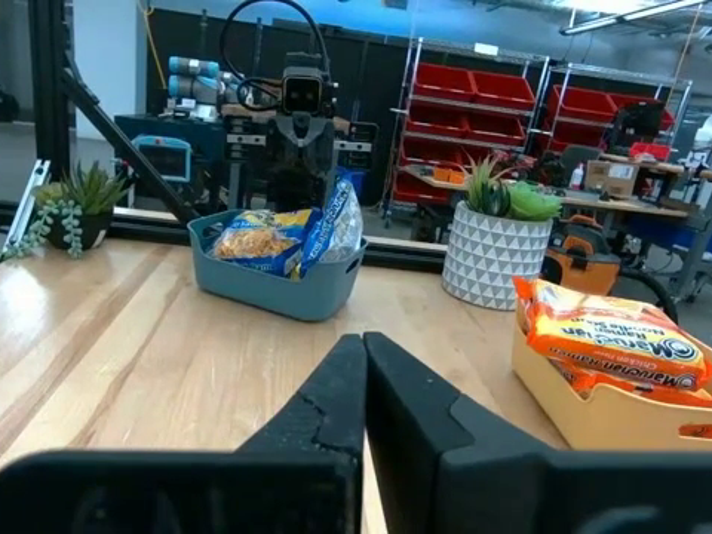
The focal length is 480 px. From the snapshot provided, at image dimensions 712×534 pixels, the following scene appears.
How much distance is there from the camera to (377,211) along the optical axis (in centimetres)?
455.8

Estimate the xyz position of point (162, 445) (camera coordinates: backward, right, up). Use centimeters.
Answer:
(-31.5, -13.2, -12.2)

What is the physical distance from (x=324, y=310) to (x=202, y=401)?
0.190 meters

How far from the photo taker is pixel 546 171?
3454mm

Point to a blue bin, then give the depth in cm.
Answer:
(279, 285), 51.6 cm

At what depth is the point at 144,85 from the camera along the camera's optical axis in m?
4.083

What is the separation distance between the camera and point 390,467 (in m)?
0.080

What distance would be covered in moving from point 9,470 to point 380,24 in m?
4.742

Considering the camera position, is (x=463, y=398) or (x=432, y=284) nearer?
(x=463, y=398)

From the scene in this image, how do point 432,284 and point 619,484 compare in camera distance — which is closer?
point 619,484

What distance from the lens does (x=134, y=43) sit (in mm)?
3991

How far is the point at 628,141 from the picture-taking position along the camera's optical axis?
13.026 ft

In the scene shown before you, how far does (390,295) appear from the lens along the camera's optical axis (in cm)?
65.7

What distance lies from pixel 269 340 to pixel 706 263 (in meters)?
3.749

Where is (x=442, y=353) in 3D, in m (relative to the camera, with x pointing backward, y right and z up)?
(-0.520, 0.091, -0.092)

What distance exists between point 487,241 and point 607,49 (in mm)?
4959

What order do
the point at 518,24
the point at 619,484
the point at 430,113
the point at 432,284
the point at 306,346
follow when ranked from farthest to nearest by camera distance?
the point at 518,24 → the point at 430,113 → the point at 432,284 → the point at 306,346 → the point at 619,484

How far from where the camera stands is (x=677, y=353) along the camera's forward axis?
37.9cm
